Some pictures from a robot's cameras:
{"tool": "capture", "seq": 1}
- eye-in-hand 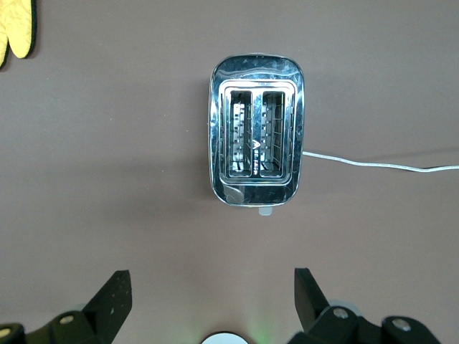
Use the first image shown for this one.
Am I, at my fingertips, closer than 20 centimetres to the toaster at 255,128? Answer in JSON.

{"estimate": false}

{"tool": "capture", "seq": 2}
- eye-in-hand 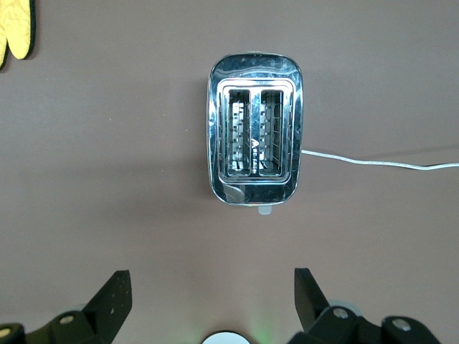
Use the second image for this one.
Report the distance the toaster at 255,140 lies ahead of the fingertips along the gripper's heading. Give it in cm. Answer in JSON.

{"estimate_cm": 30.0}

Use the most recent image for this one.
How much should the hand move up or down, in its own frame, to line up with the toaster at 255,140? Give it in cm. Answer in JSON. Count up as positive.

{"up_cm": 7.9}

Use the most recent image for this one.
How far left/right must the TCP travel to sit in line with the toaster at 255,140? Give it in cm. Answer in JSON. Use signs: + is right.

{"right_cm": 5.4}

